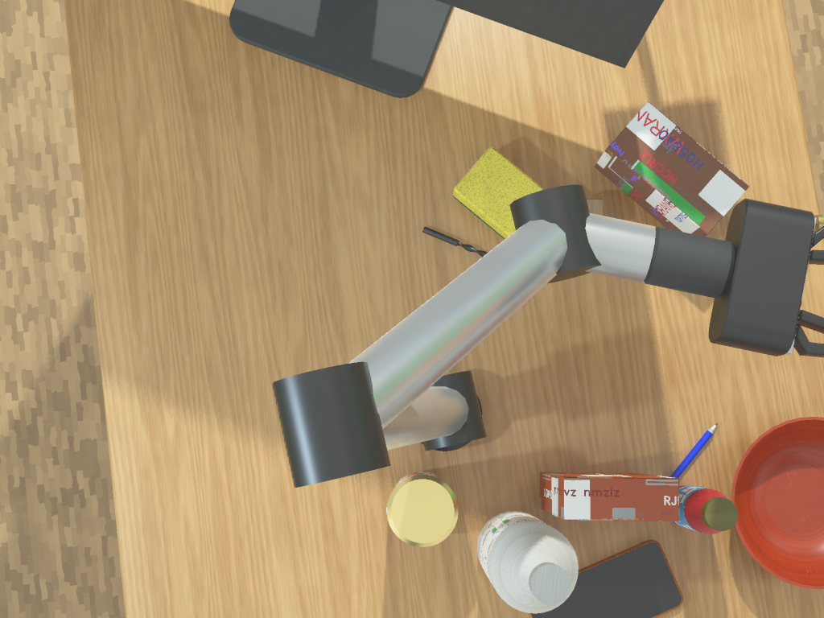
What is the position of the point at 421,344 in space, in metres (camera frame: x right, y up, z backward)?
(0.006, -0.022, -0.708)

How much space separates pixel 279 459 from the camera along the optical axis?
117.3cm

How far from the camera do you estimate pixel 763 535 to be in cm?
115.4

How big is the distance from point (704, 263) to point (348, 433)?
33.2 cm

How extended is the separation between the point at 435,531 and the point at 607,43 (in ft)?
1.590

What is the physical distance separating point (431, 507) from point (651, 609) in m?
0.273

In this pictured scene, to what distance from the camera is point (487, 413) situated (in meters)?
1.179

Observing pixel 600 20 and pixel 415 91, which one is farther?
pixel 415 91

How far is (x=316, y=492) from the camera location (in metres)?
1.169

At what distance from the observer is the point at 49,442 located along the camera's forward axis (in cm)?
209.0

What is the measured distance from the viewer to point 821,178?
215.2 centimetres

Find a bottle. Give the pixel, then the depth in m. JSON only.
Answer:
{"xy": [706, 510], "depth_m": 1.036}

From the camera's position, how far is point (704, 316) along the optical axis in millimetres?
1191

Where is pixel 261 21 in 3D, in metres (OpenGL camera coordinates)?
(-0.161, 0.307, -1.217)

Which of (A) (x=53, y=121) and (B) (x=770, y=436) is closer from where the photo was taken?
(B) (x=770, y=436)

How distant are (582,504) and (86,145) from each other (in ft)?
2.101

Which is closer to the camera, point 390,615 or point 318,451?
point 318,451

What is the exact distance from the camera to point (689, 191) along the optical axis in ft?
3.705

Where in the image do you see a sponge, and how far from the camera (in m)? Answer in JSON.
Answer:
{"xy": [494, 191], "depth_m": 1.173}
